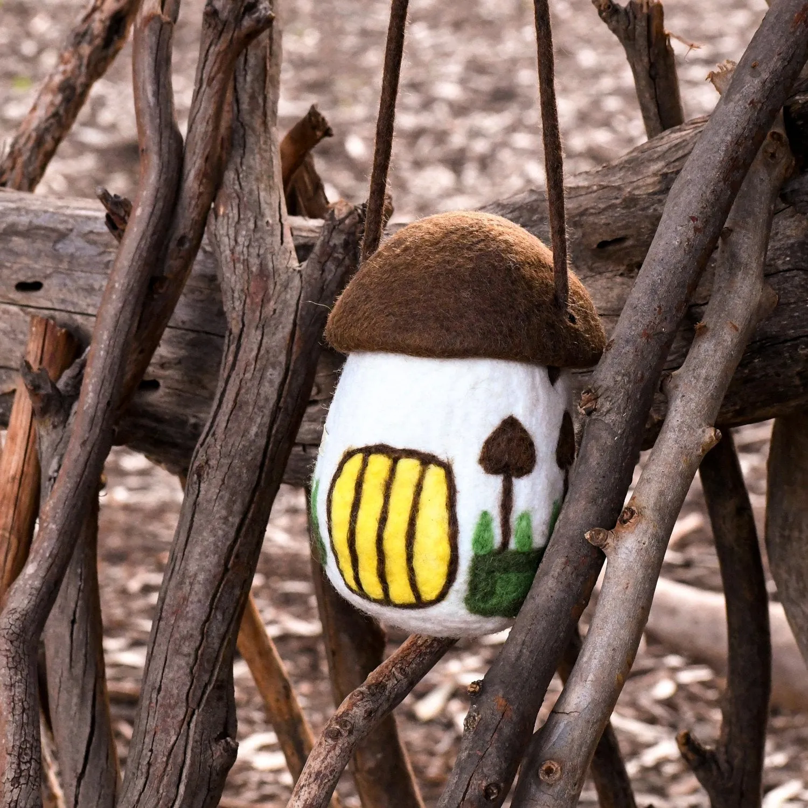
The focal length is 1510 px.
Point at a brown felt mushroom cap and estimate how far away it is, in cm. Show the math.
Pixel: (466, 298)
Opposite edges: (347, 286), (594, 310)
Size in the image = sqrt((594 - 347)^2 + (310 - 286)^2) = 248 px
True size ≈ 11.3 cm
Depth = focal length * true size / size in the image = 1510 * 11.3 / 248 = 68.8 cm
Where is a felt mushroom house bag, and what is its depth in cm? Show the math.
Pixel: (450, 425)
Opposite edges: (418, 628), (482, 215)
Size in the image = sqrt((482 - 418)^2 + (628 - 215)^2) = 418 px
True size ≈ 19.0 cm
Depth = focal length * true size / size in the image = 1510 * 19.0 / 418 = 68.6 cm
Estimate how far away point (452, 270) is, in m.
0.686
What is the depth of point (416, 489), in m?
0.676
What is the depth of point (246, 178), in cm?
91.7
